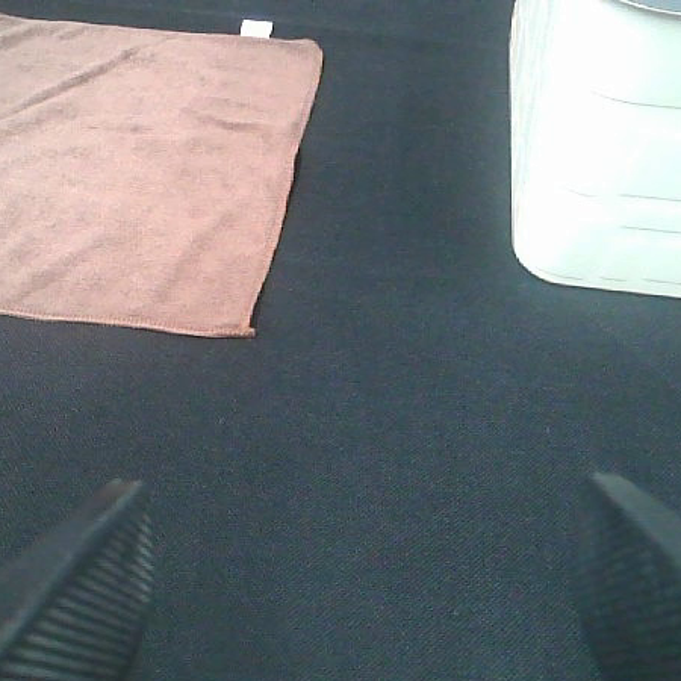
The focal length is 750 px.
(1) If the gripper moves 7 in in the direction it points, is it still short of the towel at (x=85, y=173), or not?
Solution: Yes.
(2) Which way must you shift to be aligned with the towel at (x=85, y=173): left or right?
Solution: Left.
